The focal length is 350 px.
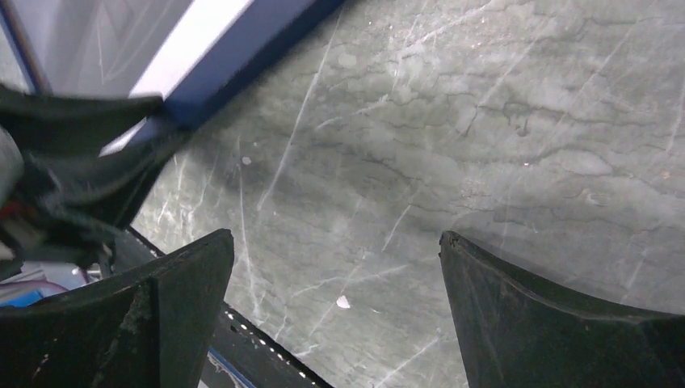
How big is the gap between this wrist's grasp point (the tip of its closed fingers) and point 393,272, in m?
0.05

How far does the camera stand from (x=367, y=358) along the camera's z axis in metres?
0.21

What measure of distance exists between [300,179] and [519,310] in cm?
14.2

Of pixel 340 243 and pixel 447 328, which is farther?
pixel 340 243

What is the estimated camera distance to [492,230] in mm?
143

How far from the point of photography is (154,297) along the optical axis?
89 mm

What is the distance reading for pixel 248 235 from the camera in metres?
0.24

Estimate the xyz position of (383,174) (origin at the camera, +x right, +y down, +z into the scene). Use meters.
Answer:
(0.016, -0.009, 0.166)

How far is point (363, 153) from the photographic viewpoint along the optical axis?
0.17m

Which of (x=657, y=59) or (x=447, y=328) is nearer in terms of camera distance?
(x=657, y=59)

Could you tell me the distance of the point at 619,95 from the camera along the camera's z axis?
4.24 inches

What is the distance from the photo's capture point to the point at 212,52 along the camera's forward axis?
200 millimetres

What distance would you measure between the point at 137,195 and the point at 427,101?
0.588 feet

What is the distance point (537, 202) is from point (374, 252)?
0.08m

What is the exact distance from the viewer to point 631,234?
0.12 meters

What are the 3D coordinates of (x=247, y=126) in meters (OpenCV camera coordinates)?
(-0.062, -0.040, 0.214)

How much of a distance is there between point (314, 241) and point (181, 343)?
110mm

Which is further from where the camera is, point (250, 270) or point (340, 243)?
point (250, 270)

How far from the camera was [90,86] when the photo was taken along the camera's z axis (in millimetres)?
327

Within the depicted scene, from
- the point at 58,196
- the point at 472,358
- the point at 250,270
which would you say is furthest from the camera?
the point at 250,270

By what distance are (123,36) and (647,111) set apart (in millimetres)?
323

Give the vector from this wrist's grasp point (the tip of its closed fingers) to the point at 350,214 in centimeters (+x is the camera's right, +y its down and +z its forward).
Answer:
(0.7, -0.7, 3.6)

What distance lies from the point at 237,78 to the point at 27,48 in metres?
0.38

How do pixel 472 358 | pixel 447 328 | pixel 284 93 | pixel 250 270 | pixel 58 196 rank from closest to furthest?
1. pixel 472 358
2. pixel 58 196
3. pixel 447 328
4. pixel 284 93
5. pixel 250 270

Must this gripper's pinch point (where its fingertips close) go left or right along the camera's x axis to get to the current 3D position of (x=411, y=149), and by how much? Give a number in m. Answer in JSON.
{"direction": "right", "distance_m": 0.033}

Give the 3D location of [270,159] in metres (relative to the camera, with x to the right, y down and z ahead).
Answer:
(-0.047, -0.020, 0.210)

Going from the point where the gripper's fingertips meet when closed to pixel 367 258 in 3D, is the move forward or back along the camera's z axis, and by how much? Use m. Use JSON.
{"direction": "forward", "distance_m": 0.038}
